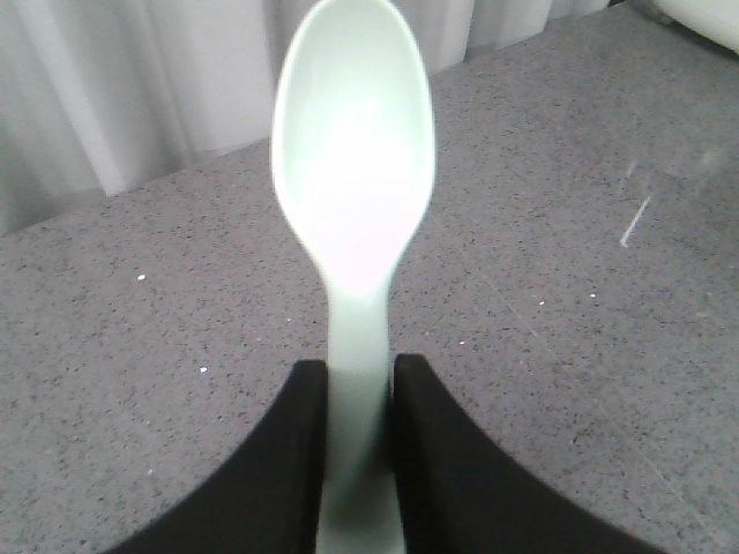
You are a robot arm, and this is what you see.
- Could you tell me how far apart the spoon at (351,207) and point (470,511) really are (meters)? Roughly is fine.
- Approx. 0.07 m.
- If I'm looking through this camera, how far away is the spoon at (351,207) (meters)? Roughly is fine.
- Approx. 0.12 m.
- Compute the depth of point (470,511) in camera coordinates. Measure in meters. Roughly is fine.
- Approx. 0.07 m.
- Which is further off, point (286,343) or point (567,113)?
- Point (567,113).
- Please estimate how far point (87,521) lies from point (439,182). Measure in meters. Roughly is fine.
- Approx. 0.39 m.
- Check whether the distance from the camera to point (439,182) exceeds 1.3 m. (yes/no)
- No.
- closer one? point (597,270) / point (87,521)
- Point (87,521).
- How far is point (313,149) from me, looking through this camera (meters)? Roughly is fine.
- Approx. 0.12 m.
